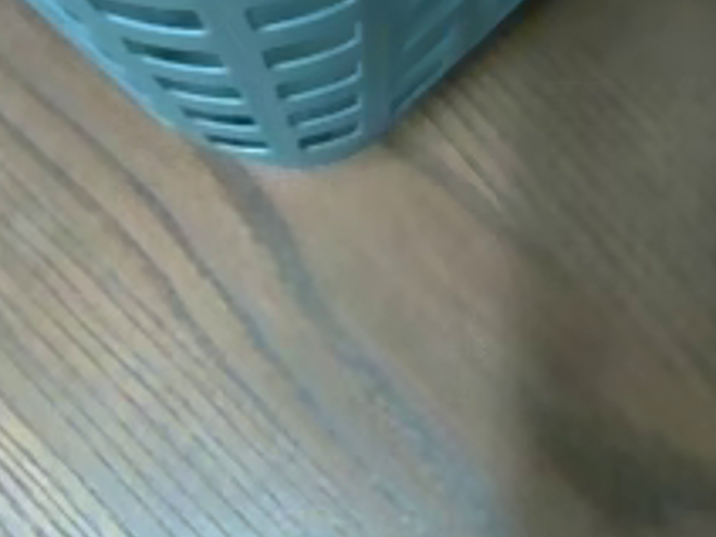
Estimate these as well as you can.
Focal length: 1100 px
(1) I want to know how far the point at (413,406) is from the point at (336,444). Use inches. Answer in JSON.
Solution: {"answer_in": 1.0}
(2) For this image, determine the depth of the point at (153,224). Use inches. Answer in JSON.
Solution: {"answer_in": 14.1}
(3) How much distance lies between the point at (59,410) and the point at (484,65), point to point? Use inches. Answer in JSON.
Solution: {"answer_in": 6.7}
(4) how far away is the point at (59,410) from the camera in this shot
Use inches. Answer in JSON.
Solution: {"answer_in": 13.6}
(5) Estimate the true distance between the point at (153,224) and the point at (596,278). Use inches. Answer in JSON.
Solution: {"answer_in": 5.5}
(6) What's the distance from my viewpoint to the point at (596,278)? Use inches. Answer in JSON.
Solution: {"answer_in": 13.6}
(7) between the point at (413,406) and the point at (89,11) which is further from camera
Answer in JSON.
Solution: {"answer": "point at (413,406)"}
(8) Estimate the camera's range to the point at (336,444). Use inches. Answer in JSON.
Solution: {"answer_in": 13.3}
